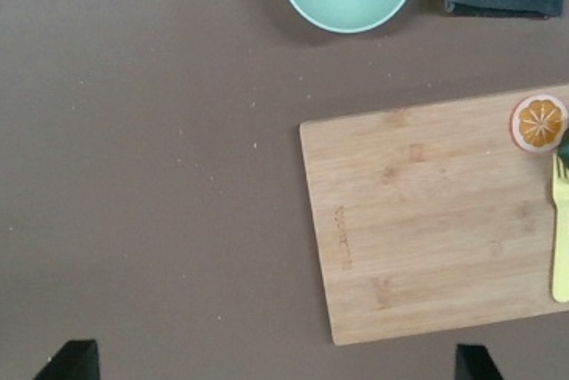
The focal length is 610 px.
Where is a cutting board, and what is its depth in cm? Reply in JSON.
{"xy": [472, 215], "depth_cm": 60.8}
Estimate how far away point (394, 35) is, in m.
0.587
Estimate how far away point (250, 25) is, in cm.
58.3
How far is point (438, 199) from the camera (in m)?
0.604
